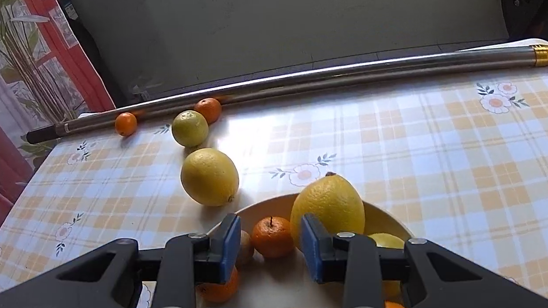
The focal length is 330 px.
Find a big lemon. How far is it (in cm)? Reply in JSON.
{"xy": [326, 201], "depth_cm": 22.1}
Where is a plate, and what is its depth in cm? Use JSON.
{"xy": [383, 217], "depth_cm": 23.5}
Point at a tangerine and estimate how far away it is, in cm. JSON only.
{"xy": [273, 237], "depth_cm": 24.9}
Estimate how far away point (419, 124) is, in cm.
33.0
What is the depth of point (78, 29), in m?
1.439
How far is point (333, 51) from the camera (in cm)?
145.1
